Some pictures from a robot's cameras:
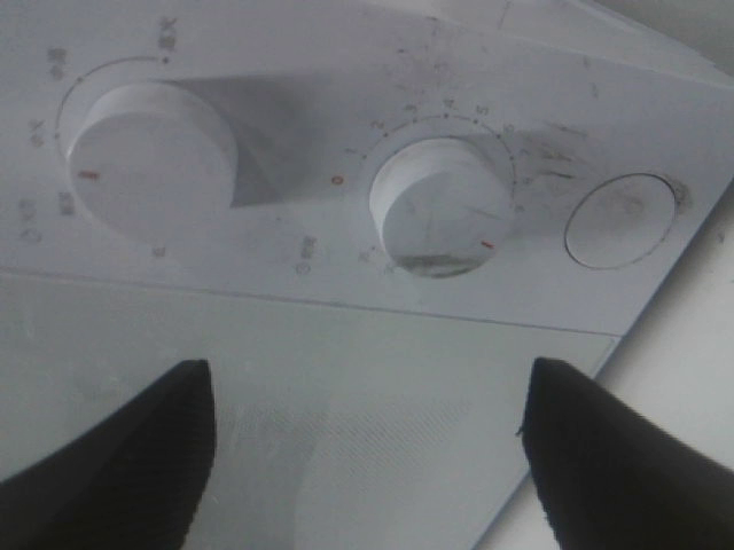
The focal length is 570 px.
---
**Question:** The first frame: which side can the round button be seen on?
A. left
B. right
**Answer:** B

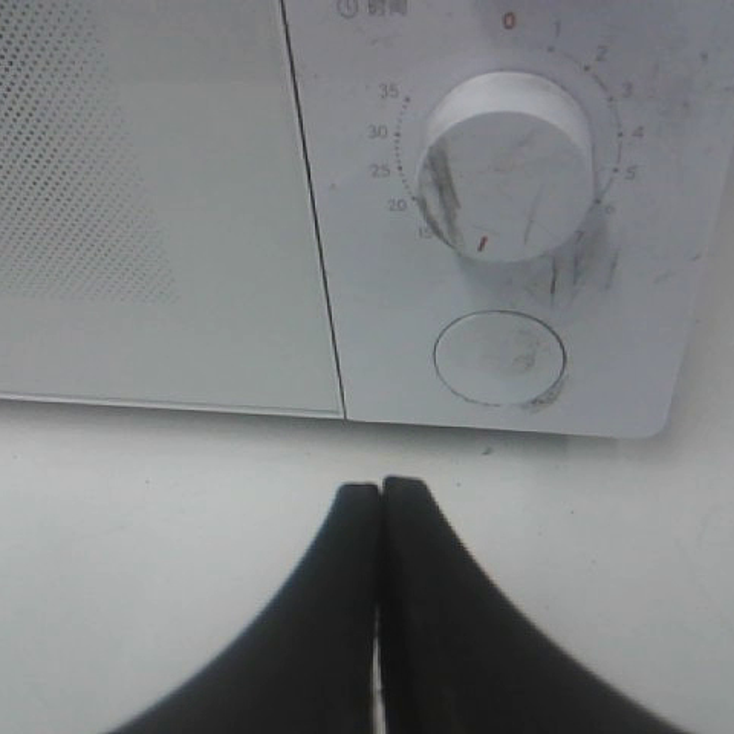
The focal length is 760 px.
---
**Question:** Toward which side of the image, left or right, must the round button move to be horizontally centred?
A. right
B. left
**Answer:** B

